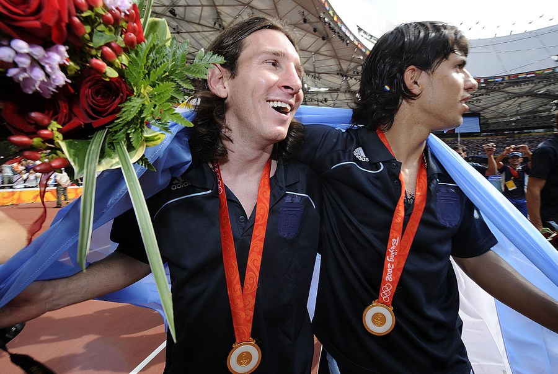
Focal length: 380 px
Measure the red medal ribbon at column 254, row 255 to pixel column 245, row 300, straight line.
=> 3.7 inches.
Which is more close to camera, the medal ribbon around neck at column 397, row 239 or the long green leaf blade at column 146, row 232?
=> The long green leaf blade.
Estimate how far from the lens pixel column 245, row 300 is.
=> 30.8 inches.
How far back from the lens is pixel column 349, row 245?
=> 33.2 inches.
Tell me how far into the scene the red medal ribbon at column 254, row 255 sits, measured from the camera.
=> 31.1 inches.
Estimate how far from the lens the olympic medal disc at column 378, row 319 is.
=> 31.3 inches.
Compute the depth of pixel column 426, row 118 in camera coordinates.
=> 34.2 inches.
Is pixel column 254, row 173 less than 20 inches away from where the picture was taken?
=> No.
